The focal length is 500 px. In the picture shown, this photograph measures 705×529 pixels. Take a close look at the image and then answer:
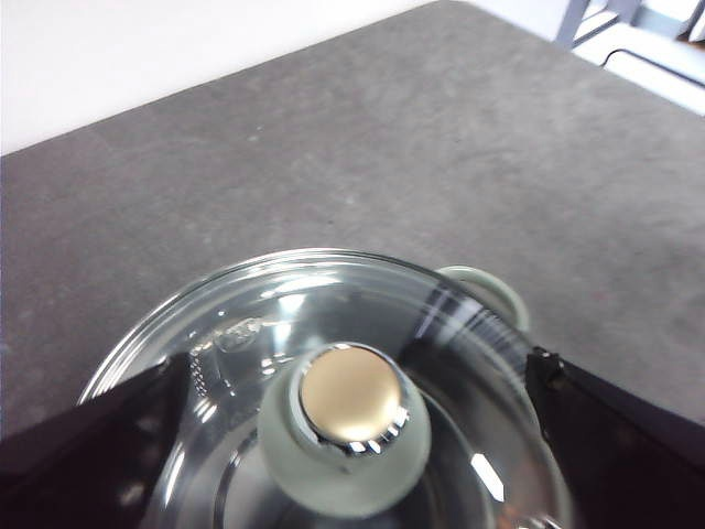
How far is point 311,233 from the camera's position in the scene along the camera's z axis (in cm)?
51.6

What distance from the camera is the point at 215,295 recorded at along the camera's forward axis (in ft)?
0.955

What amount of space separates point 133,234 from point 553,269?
42.2 cm

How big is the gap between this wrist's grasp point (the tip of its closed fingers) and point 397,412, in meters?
0.072

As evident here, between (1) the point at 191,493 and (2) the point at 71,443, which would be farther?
(1) the point at 191,493

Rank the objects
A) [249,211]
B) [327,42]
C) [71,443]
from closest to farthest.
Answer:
[71,443], [249,211], [327,42]

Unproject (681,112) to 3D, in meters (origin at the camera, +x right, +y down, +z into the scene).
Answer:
(0.473, -0.225, 0.741)

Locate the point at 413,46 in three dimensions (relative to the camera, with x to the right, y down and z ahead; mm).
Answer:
(84, -347, 798)

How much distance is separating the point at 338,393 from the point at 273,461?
41 millimetres

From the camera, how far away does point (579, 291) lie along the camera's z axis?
49.9 centimetres

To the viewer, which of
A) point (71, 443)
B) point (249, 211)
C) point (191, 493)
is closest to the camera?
point (71, 443)

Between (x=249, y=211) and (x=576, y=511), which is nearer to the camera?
(x=576, y=511)

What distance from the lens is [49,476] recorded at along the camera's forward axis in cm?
8.0

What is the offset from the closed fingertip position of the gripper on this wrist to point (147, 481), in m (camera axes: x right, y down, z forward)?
(-0.046, 0.020, -0.024)

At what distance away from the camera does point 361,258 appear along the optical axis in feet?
1.035

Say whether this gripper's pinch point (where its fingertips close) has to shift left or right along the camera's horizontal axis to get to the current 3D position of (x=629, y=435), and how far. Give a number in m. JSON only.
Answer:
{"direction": "right", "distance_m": 0.049}

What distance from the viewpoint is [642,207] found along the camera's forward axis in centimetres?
58.9

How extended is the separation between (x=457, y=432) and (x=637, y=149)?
0.532 metres

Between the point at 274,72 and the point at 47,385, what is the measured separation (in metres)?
0.500

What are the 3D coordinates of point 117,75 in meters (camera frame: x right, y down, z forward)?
(-0.286, -0.224, 0.592)

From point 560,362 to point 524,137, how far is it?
1.968 feet

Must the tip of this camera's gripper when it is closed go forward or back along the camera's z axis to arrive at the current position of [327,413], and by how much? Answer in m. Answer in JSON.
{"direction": "forward", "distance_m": 0.061}

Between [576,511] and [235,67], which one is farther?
[235,67]

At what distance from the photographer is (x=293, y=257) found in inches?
12.16

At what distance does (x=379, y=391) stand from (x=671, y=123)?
0.721 metres

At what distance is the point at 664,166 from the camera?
64.6cm

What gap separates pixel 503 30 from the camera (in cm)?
87.0
